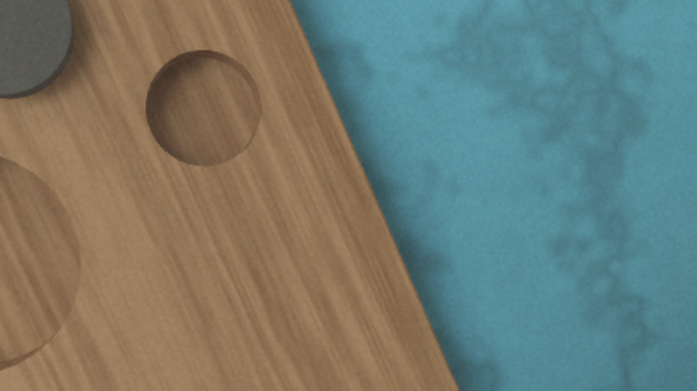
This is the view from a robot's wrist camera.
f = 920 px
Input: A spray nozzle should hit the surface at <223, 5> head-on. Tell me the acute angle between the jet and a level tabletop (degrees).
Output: 90°
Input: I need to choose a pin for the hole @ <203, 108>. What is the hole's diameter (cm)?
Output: 2.1 cm
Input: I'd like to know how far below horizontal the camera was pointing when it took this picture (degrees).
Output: 78°
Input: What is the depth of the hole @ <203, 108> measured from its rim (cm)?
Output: 0.8 cm
